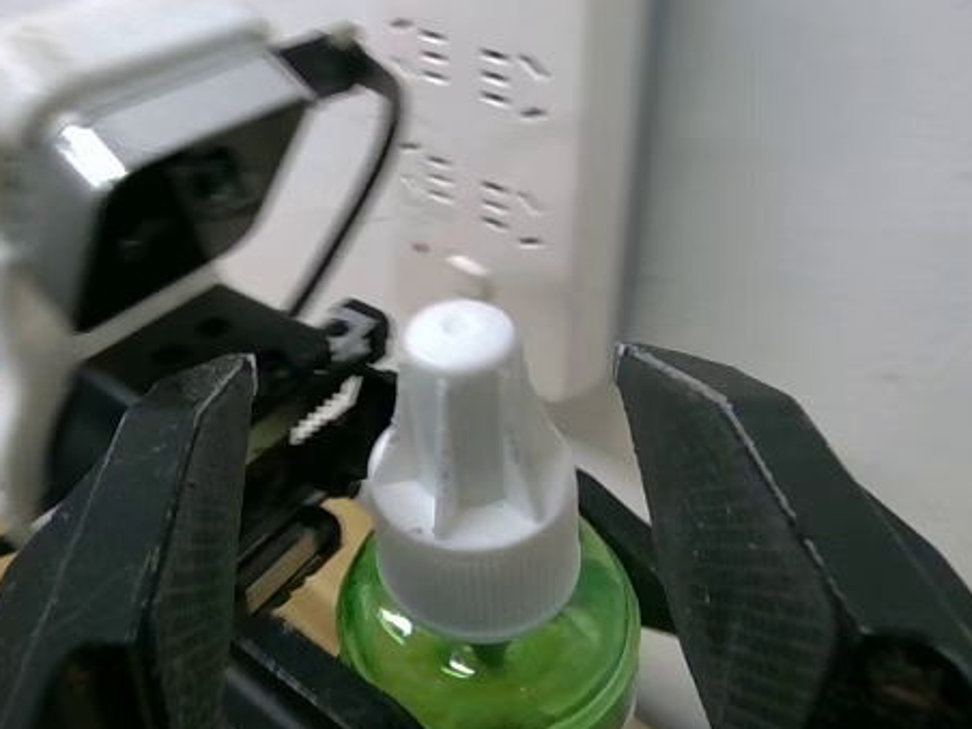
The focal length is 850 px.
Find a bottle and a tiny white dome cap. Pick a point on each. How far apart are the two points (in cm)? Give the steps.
Bottle: at (487, 609), depth ≈ 11.6 cm
Tiny white dome cap: at (474, 474), depth ≈ 11.0 cm
Gap in the image plane ≈ 2.0 cm
Depth gap = 11.6 - 11.0 = 0.6 cm
Distance = sqrt(gap in the image plane^2 + depth gap^2) = sqrt(2.0^2 + 0.6^2) = 2.1 cm
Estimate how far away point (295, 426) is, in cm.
16.6
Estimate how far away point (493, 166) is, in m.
0.275
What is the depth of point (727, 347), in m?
0.276
